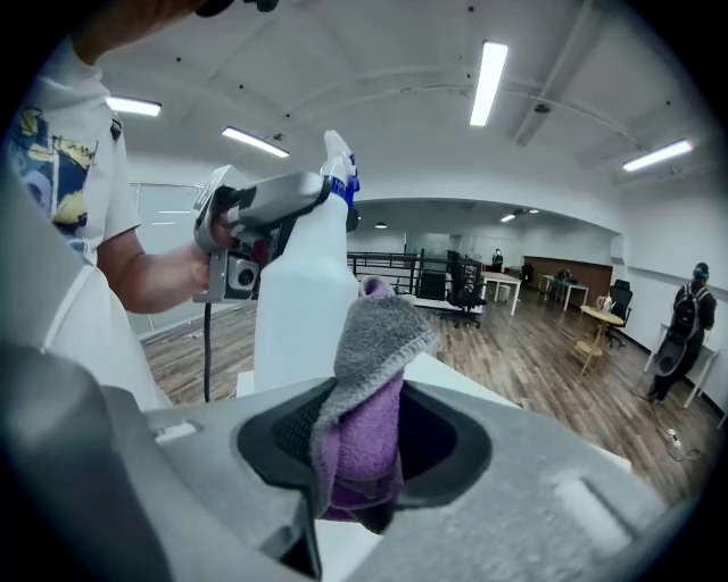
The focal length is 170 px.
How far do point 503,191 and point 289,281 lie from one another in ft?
12.119

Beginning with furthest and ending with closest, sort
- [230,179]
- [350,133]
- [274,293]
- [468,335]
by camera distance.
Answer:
[350,133]
[468,335]
[230,179]
[274,293]

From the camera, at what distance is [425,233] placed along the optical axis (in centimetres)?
478.2

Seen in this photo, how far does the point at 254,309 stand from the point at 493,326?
416.6 cm

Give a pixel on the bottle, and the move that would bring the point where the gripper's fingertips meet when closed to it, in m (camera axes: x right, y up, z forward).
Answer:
(302, 297), offset (-0.035, 0.050, -0.002)

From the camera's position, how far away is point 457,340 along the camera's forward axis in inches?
81.37

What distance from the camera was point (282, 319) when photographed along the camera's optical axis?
4.12 inches

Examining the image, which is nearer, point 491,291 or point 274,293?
point 274,293

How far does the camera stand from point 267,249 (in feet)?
0.525

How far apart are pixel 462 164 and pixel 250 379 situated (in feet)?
12.287

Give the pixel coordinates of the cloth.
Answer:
(370, 387)

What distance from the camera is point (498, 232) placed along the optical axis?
4.386 m

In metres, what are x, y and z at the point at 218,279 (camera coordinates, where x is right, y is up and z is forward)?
(-0.138, 0.013, 0.130)

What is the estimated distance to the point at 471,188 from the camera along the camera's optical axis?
2470mm

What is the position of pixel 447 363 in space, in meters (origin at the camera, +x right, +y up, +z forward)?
(0.823, -0.731, 1.627)

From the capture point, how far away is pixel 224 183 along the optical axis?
4.82 inches

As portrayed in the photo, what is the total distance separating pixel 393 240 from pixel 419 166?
2426 millimetres

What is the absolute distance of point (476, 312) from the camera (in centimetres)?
292.2

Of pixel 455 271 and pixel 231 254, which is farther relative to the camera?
pixel 455 271
